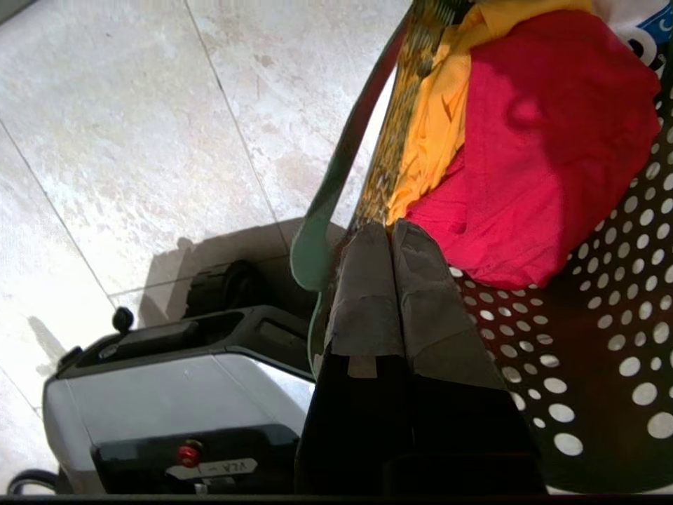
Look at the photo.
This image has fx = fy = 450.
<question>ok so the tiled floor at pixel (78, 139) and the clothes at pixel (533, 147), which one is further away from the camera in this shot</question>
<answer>The tiled floor</answer>
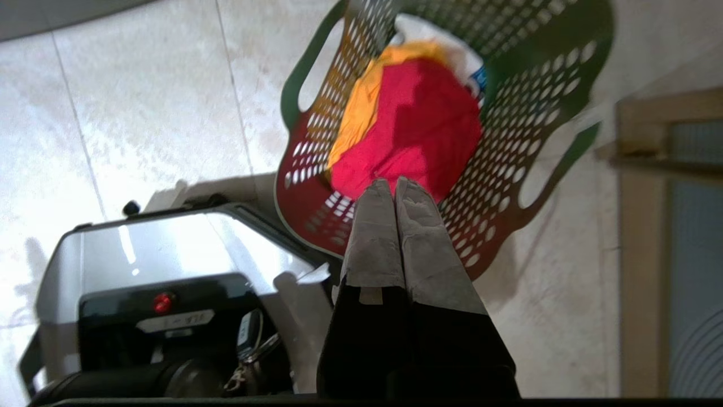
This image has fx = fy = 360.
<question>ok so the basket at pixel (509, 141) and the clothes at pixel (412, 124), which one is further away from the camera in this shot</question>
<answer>The clothes</answer>
